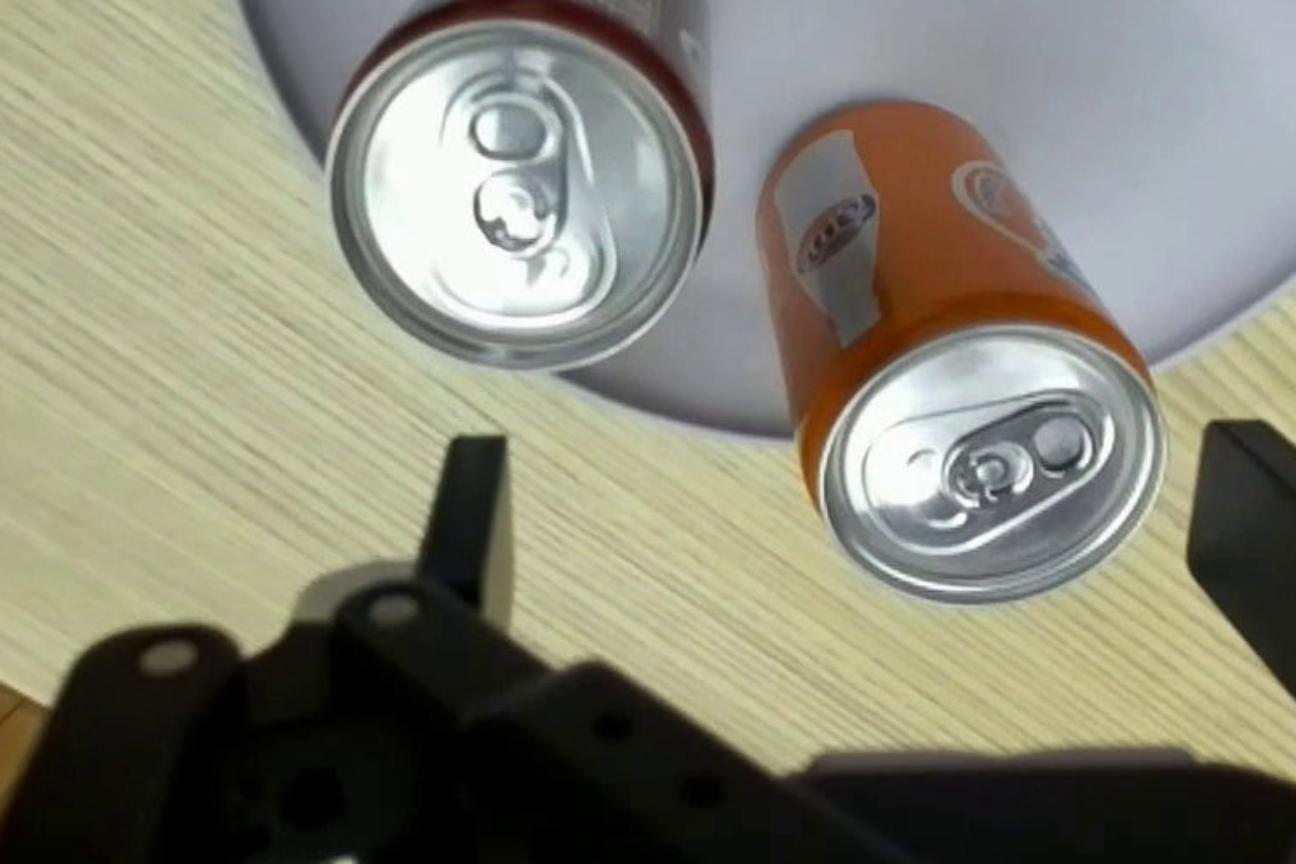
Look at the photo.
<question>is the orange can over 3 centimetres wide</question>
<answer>Yes.</answer>
